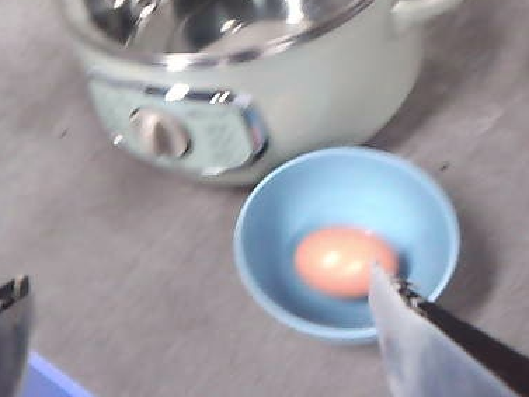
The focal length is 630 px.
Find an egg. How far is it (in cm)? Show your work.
Location: (334, 257)
Opposite edges: (293, 261), (397, 261)
Size in the image = 397 - 293 = 104 px
Actual size ≈ 5.9 cm
Depth = focal length · actual size / size in the image = 630 · 5.9 / 104 = 35.7 cm
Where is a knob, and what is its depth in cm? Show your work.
Location: (160, 133)
Opposite edges: (134, 131), (188, 135)
Size in the image = √((188 - 134)² + (135 - 131)²) = 54 px
Actual size ≈ 3.4 cm
Depth = focal length · actual size / size in the image = 630 · 3.4 / 54 = 39.7 cm
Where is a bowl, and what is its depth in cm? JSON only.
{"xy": [362, 187], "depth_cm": 39.5}
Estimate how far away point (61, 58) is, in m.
0.59
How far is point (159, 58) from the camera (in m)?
0.35
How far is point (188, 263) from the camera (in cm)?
42.9
